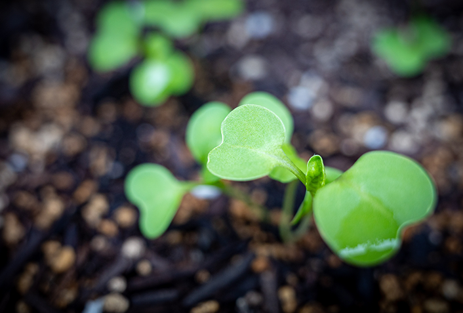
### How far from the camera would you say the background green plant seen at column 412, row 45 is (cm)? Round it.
9 cm

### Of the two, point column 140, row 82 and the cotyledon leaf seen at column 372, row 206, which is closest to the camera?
The cotyledon leaf seen at column 372, row 206

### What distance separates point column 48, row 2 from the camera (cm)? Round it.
11 cm

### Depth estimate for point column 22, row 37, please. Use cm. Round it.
10 cm

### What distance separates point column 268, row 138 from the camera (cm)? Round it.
4 cm

